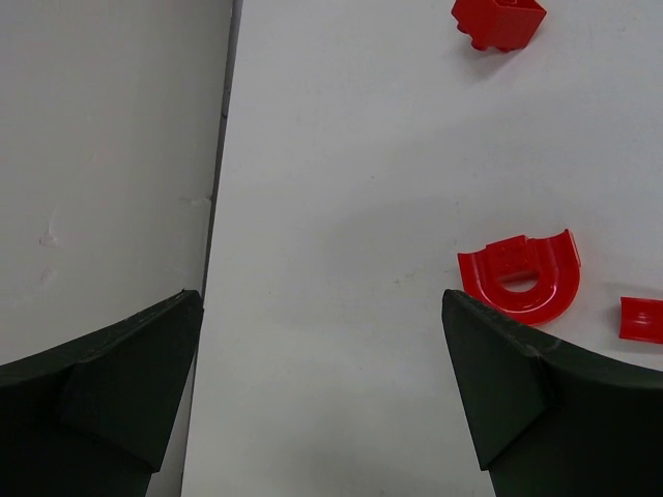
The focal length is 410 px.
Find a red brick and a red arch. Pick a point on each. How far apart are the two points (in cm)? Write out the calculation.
Red brick: pixel (498, 21), depth ≈ 19.2 cm
Red arch: pixel (518, 278), depth ≈ 18.0 cm
Offset across the image ≈ 12.2 cm
Depth offset = 19.2 − 18.0 = 1.2 cm
Straight-line distance = √(offset across the image² + depth offset²) = √(12.2² + 1.2²) = 12.3 cm
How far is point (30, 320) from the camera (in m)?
0.33
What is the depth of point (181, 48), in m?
0.48
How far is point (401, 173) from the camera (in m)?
0.25
